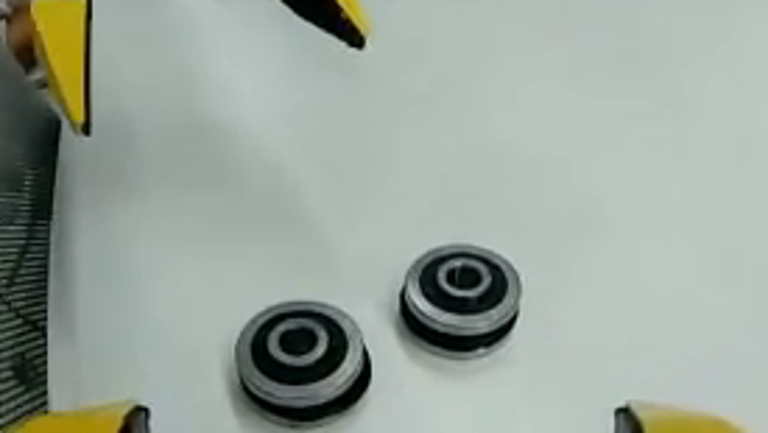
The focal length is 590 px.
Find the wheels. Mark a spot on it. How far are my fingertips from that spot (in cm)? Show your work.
Where the fingertips would meet: at (382, 405), depth ≈ 12.5 cm
Wheels: at (303, 361), depth ≈ 17.5 cm
Ahead = object depth - fingertip depth = 17.5 - 12.5 = 5.0 cm
Right of the fingertips ≈ -2.3 cm
Down from the fingertips ≈ 0.9 cm
Straight-line distance = √(ahead² + right² + down²) = √(5.0² + (-2.3)² + 0.9²) = 5.6 cm
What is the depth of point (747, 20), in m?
0.514
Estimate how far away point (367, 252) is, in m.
0.247
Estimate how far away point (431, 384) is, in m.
0.189
